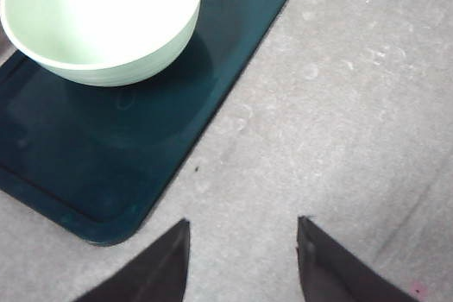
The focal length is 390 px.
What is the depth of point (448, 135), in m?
0.281
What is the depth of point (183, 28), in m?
0.246
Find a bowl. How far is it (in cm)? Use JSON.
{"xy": [99, 4], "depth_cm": 31.0}
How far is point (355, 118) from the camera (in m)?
0.287
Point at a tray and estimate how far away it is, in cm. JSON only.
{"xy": [90, 155], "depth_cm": 27.1}
